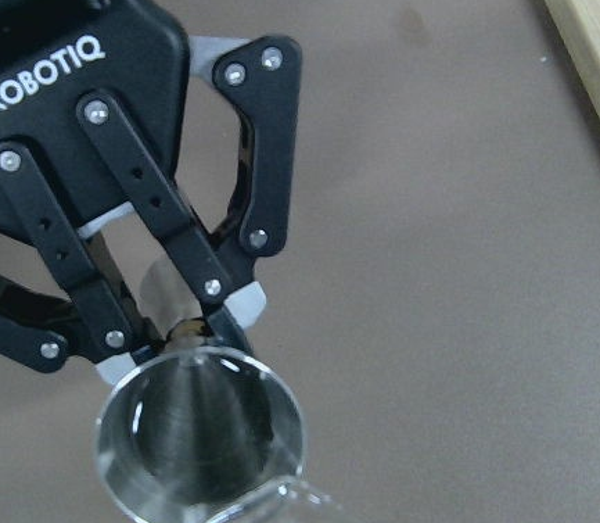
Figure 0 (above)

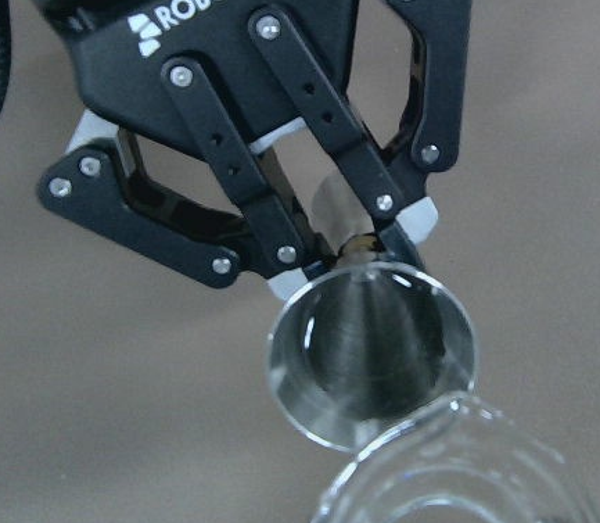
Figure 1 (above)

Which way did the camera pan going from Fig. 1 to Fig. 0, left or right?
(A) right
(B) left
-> A
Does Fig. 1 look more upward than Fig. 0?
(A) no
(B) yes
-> A
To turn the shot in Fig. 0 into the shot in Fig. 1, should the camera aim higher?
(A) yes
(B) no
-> B
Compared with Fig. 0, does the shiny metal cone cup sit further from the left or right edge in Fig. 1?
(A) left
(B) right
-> A
